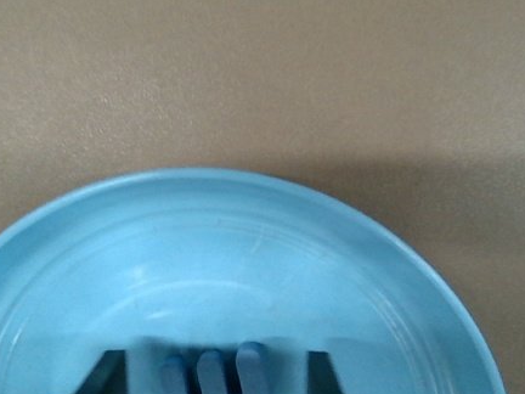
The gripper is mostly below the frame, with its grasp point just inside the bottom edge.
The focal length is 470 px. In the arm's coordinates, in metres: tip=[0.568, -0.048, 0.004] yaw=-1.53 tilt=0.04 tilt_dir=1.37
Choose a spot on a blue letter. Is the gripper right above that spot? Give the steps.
Blue letter: at (215, 380)
Spot straight below the gripper: (214, 390)
Gap right in the picture ≈ 0.000 m
Gap up in the picture ≈ 0.005 m
Picture right, in the arm's axes = (cos(yaw), sin(yaw)) = (cos(-1.53), sin(-1.53)) = (0.041, -0.999)
Picture up, in the arm's axes = (-sin(yaw), cos(yaw)) = (0.999, 0.041)
Move = gap right × picture right + gap up × picture up = 0.000 × (0.041, -0.999) + 0.005 × (0.999, 0.041) = (0.005, 0.000) m
Target = tip + move = (0.568, -0.048) + (0.005, 0.000) = (0.573, -0.048) m
Length of the move = √(0.005² + 0.000²) = 0.005 m
Lined up (within 0.02 m)? 0.005 < 0.02, so yes
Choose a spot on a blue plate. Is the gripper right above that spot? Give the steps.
Blue plate: at (215, 245)
Spot straight below the gripper: (214, 390)
Gap right in the picture ≈ 0.001 m
Gap up in the picture ≈ 0.051 m
Picture right, in the arm's axes = (cos(yaw), sin(yaw)) = (cos(-1.53), sin(-1.53)) = (0.041, -0.999)
Picture up, in the arm's axes = (-sin(yaw), cos(yaw)) = (0.999, 0.041)
Move = gap right × picture right + gap up × picture up = 0.001 × (0.041, -0.999) + 0.051 × (0.999, 0.041) = (0.051, 0.001) m
Target = tip + move = (0.568, -0.048) + (0.051, 0.001) = (0.619, -0.047) m
Length of the move = √(0.051² + 0.001²) = 0.051 m
Lined up (within 0.02 m)? 0.051 ≥ 0.02, so no
